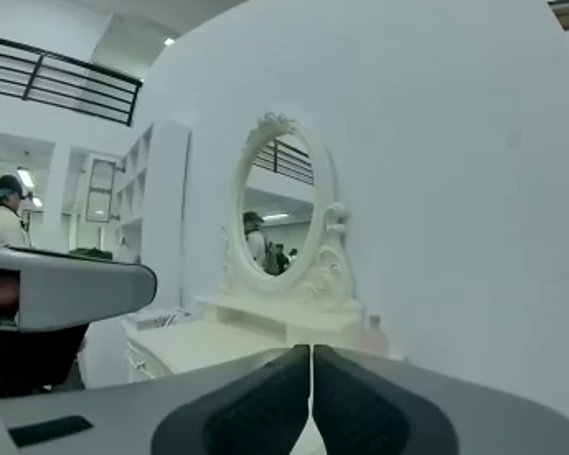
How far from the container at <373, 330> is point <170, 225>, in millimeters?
1358
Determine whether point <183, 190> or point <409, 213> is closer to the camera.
point <409, 213>
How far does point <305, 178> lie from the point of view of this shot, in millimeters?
899
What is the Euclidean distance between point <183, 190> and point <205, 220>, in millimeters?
399
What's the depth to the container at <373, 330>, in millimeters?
623
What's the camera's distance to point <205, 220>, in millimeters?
1389
